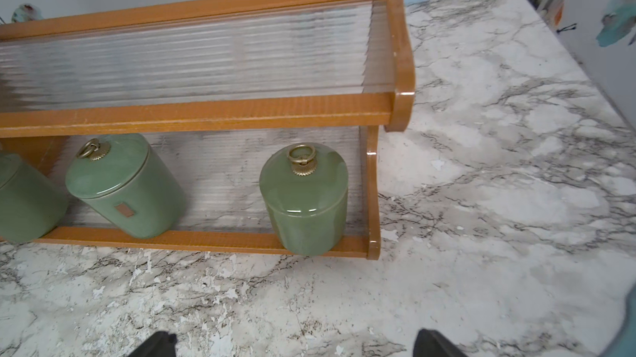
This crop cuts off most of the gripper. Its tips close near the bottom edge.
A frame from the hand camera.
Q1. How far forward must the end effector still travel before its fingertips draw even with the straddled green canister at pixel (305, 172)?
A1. It's 0.132 m.

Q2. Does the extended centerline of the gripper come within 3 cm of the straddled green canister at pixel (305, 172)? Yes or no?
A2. yes

